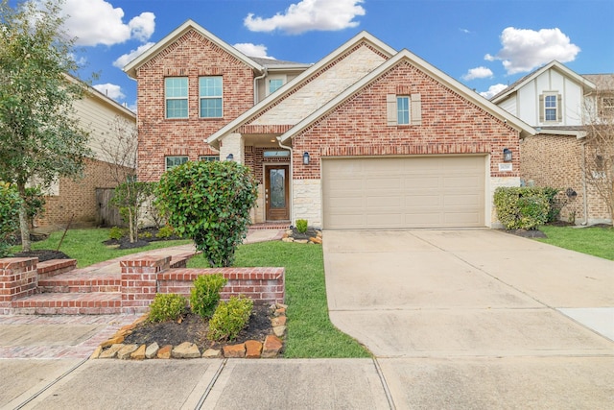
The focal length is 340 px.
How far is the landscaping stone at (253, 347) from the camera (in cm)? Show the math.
Endpoints: (253, 340), (253, 358)
Real size: about 16.9 cm
Apparent size = 358 - 340 = 18 px
Distance = focal length * real size / apparent size = 340 * 16.9 / 18 = 319.2 cm
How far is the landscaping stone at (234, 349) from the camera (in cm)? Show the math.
Endpoints: (223, 352), (245, 350)
Real size: about 21.1 cm
Apparent size = sqrt((245 - 223)^2 + (352 - 350)^2) = 22 px
Distance = focal length * real size / apparent size = 340 * 21.1 / 22 = 326.1 cm
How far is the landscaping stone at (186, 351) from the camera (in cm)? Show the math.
Endpoints: (171, 353), (200, 353)
Real size: about 27.2 cm
Apparent size = 200 - 171 = 29 px
Distance = focal length * real size / apparent size = 340 * 27.2 / 29 = 318.9 cm
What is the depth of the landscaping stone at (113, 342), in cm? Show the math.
Endpoints: (100, 345), (124, 337)
Real size: about 25.0 cm
Apparent size = sqrt((124 - 100)^2 + (345 - 337)^2) = 25 px
Distance = focal length * real size / apparent size = 340 * 25.0 / 25 = 340.0 cm
